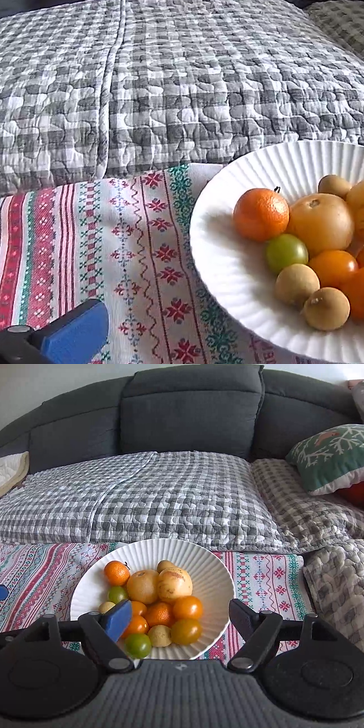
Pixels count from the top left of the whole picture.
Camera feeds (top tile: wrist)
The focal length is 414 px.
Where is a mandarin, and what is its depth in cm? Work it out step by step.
Location: (261, 214)
Endpoints: (235, 206), (287, 224)
Apparent size = √((287 - 235)² + (224 - 206)²) = 55 px
Real size ≈ 3.8 cm
Depth = focal length × real size / apparent size = 414 × 3.8 / 55 = 28.6 cm
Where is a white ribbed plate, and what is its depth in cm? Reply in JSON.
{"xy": [253, 303], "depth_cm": 24.7}
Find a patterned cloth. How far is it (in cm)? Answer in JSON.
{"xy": [4, 263], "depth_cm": 28.7}
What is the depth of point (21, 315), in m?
0.252
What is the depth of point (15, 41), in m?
0.520
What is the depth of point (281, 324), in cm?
23.5
